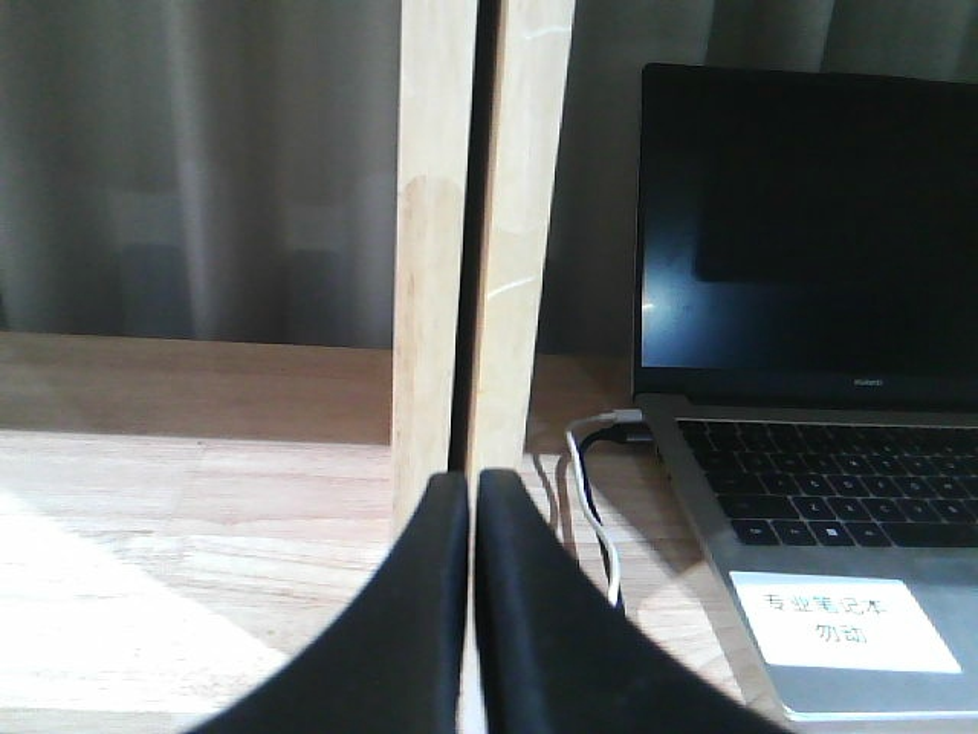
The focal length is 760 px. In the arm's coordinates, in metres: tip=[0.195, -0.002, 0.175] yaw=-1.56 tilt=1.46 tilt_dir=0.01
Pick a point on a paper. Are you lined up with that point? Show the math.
Paper: at (810, 620)
Going straight down, the gripper lands at: (474, 523)
Error right in the picture ≈ 0.152 m
Error up in the picture ≈ 0.132 m (measured in the arm's xy plane; from this camera angle, the point appears below the landing spot)
Picture right, in the arm's axes = (cos(yaw), sin(yaw)) = (cos(-1.56), sin(-1.56)) = (0.011, -1.000)
Picture up, in the arm's axes = (-sin(yaw), cos(yaw)) = (1.000, 0.011)
Move = error right * picture right + error up * picture up = 0.152 * (0.011, -1.000) + 0.132 * (1.000, 0.011) = (0.134, -0.151) m
New position = tip + move = (0.195, -0.002) + (0.134, -0.151) = (0.329, -0.153) m
Length of the move = sqrt(0.134^2 + (-0.151)^2) = 0.202 m
Lined up (within 0.02 m)? 0.202 >= 0.02, so no
